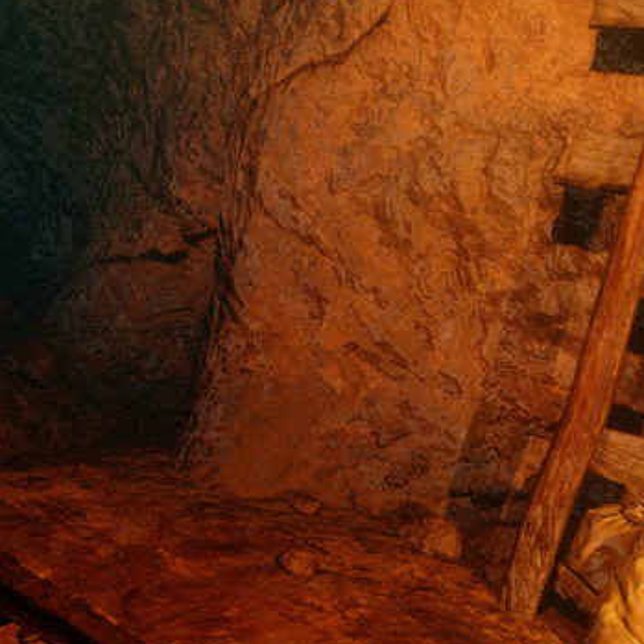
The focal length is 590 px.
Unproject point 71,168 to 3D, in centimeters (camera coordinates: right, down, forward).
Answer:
(-205, -121, 566)

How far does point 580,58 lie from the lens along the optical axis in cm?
319

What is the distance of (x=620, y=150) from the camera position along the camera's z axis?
2751mm

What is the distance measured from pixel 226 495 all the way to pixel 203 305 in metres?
1.58

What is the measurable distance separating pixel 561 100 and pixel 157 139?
2.88 m

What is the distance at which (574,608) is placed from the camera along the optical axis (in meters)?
2.85

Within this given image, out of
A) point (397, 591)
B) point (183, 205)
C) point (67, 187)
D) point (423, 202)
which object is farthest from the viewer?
point (67, 187)

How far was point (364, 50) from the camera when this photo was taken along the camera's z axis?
12.3ft

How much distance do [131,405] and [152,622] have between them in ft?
8.32

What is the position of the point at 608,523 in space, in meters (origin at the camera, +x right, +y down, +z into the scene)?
(1.42, 0.99, 2.64)

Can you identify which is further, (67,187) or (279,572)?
(67,187)

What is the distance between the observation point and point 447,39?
351 cm

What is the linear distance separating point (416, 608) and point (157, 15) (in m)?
4.42

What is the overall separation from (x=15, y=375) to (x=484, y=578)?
3348mm

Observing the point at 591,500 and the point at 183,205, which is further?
the point at 183,205

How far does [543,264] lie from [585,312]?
0.37 metres

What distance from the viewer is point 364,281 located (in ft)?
12.4

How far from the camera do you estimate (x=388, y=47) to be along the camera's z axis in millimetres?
3677

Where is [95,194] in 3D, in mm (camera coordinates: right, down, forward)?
(-1782, -963, 5375)

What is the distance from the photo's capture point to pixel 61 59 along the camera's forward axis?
5722 mm

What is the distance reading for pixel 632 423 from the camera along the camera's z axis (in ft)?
10.5

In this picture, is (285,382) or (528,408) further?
(285,382)

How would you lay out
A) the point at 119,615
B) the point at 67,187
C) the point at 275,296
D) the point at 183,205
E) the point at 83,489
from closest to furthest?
the point at 119,615, the point at 83,489, the point at 275,296, the point at 183,205, the point at 67,187
